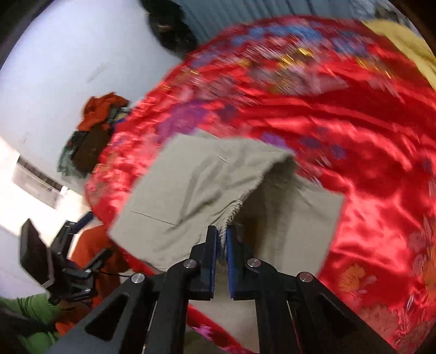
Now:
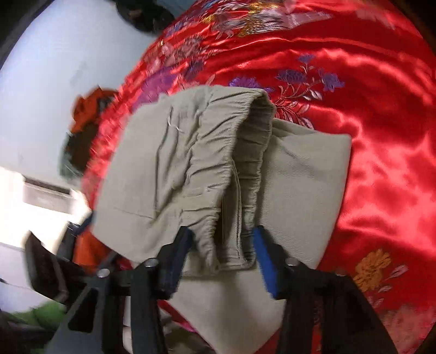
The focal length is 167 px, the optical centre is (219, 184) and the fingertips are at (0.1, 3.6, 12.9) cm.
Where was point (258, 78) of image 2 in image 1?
[285, 138]
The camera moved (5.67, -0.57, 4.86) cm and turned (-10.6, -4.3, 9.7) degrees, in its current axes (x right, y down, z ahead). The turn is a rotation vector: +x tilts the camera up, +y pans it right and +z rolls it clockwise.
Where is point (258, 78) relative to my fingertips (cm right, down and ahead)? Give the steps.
In image 1: (285, 138)
Lens distortion: large, but it mostly cancels out here
With the camera's turn undone = (285, 138) rotated by (10.6, 4.3, -9.7) degrees = (293, 87)
Disparity in x = 293 - 258 = 35 px
Pixels from centre = 293 - 219 = 74 px
Depth = (focal length * move right - pixels from centre * move ahead) / disparity = (167 * 5.67 - 74 * 4.86) / 35 = (946.89 - 359.64) / 35 = 587.25 / 35 = 16.8 cm
Right of the camera ≈ 4.7 cm
Down from the camera ≈ -12.8 cm
From the fingertips = (right, down, depth) - fingertips = (4.7, -12.8, 16.8) - (0.1, 3.6, 12.9) = (4.6, -16.4, 3.9) cm
Is that point where the fingertips would close? no
